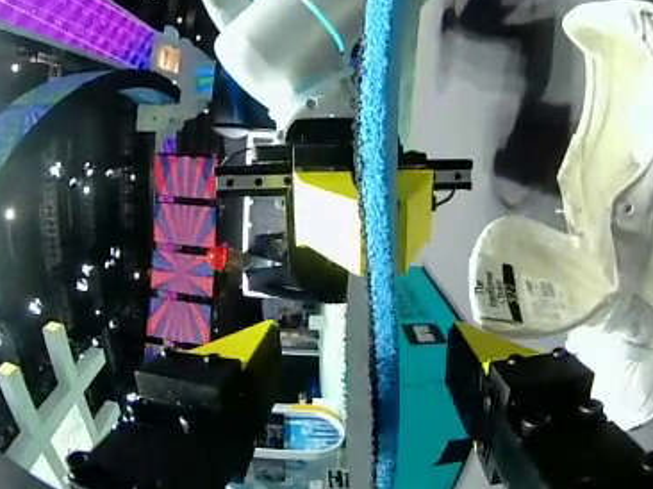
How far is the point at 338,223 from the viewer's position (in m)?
0.111

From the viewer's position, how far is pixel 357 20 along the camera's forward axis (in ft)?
0.959

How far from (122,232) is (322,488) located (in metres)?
5.444

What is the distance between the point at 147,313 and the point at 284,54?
25.237 ft

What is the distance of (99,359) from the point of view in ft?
17.460

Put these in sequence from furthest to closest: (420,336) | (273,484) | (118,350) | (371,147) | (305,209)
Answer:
(118,350) > (273,484) > (420,336) > (305,209) > (371,147)

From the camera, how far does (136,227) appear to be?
6.487m

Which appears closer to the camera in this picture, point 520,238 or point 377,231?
point 377,231

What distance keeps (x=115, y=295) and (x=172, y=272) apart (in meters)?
1.242

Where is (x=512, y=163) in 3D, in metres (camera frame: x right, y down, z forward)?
(0.229, -0.096, 0.417)

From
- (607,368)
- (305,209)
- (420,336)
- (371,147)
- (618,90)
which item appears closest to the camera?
(371,147)

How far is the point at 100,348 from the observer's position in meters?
5.672

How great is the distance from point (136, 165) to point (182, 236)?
5.128 ft

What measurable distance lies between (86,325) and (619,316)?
22.825ft

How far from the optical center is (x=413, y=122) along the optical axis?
2.852 ft

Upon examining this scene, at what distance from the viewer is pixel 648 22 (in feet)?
0.373

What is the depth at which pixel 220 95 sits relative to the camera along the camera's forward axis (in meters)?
6.015

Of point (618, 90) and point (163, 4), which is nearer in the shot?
point (618, 90)

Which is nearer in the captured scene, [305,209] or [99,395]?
[305,209]

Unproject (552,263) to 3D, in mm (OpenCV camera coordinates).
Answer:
(123, 14, 182)

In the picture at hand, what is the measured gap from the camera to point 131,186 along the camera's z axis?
6220mm

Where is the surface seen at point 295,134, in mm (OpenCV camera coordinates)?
(-17, -57, 193)

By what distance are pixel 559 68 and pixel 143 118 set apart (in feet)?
23.105
